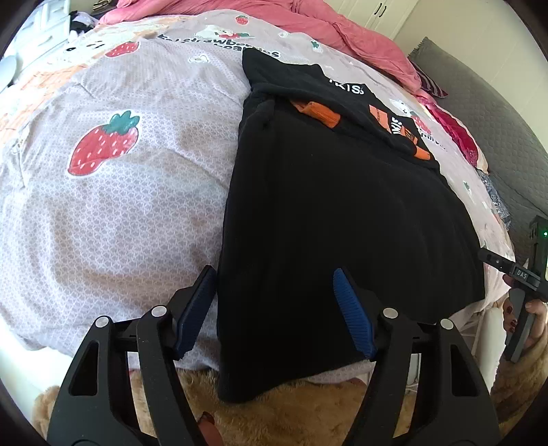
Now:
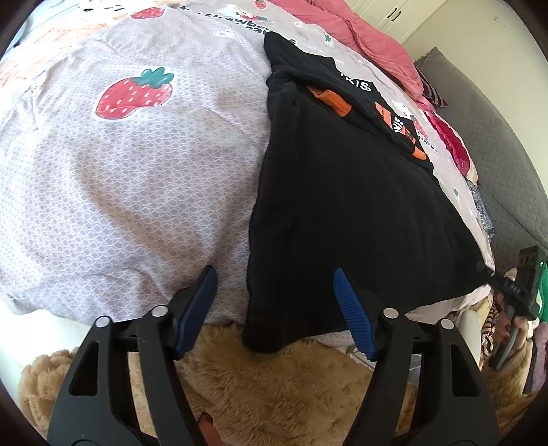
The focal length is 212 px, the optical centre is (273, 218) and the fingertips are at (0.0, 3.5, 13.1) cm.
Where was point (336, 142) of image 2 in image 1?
[319, 162]
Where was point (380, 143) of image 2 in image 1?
[376, 150]
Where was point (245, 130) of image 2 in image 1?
[209, 169]
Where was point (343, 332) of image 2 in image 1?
[337, 370]
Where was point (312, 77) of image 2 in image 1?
[293, 90]
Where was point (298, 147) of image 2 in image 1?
[267, 179]
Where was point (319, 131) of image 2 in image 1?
[296, 154]
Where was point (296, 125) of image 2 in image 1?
[267, 152]
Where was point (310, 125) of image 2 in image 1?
[285, 148]
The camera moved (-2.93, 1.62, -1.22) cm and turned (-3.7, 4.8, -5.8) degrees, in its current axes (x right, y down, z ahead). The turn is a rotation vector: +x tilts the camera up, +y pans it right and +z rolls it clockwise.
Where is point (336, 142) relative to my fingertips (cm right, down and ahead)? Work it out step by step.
Match in image 1: (319, 162)
Lens distortion: too large to triangulate
Depth ≈ 17.7 cm
Right of the camera ≈ 5.7 cm
Down from the camera ≈ -6.9 cm
Offset = (right, down, depth) - fingertips = (5.7, -6.9, 17.7) - (0.0, 3.5, 13.1) = (5.7, -10.4, 4.6) cm
Between the fingers? no
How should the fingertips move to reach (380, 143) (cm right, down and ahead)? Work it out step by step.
Match in image 1: (376, 150)
Lens distortion: too large to triangulate
Depth ≈ 26.8 cm
Right of the camera ≈ 15.7 cm
Down from the camera ≈ -11.1 cm
Offset = (right, down, depth) - fingertips = (15.7, -11.1, 26.8) - (0.0, 3.5, 13.1) = (15.7, -14.6, 13.7) cm
Between the fingers? no
